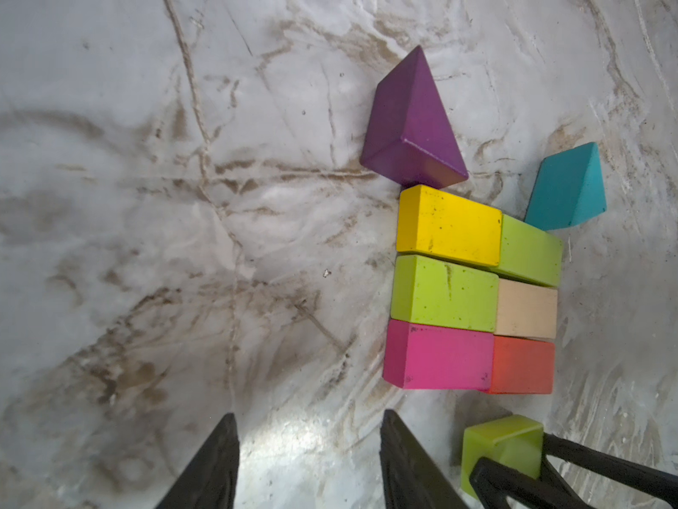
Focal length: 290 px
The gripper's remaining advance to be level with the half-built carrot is 4.4 cm.
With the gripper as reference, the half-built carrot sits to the right.
